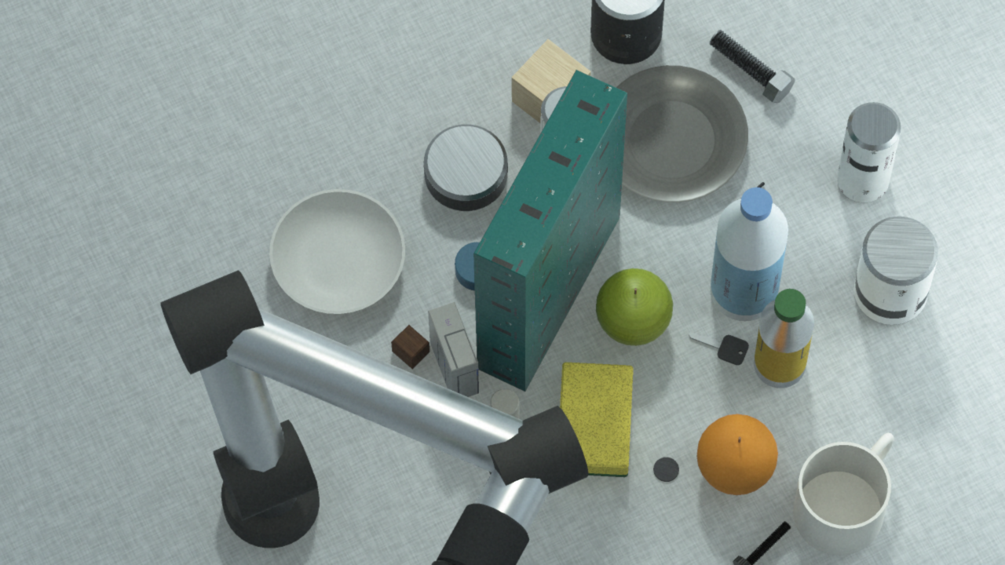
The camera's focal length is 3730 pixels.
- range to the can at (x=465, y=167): 376 centimeters.
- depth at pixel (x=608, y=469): 365 centimeters.
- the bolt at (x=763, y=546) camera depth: 362 centimeters.
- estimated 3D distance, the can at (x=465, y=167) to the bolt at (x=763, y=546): 49 centimeters.
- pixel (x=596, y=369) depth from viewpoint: 368 centimeters.
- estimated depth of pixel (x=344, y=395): 343 centimeters.
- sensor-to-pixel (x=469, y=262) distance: 374 centimeters.
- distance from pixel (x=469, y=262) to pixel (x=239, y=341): 38 centimeters.
